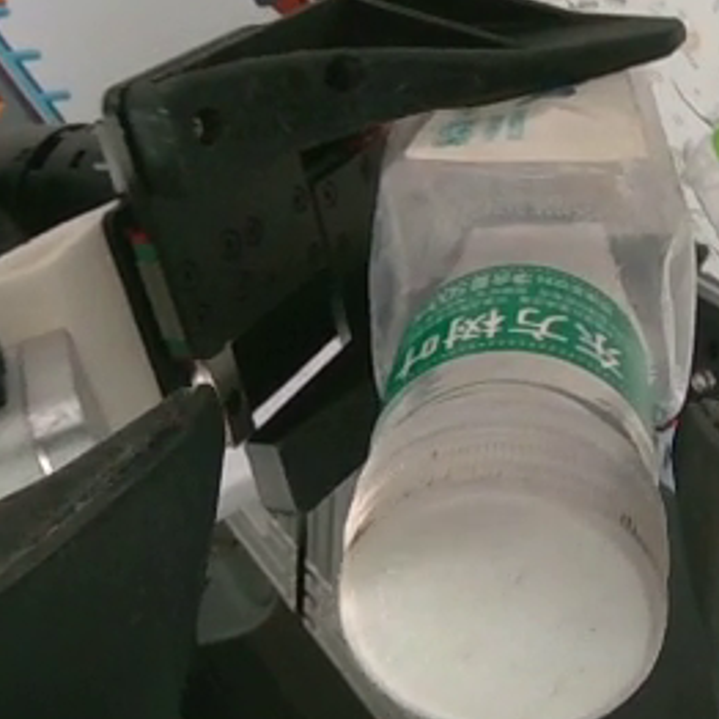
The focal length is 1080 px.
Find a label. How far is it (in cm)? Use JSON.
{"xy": [517, 305], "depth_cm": 15.5}
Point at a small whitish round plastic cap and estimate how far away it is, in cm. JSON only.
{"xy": [503, 577], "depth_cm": 12.2}
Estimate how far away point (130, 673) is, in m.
0.106
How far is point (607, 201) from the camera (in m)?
0.180
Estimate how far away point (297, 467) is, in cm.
23.8
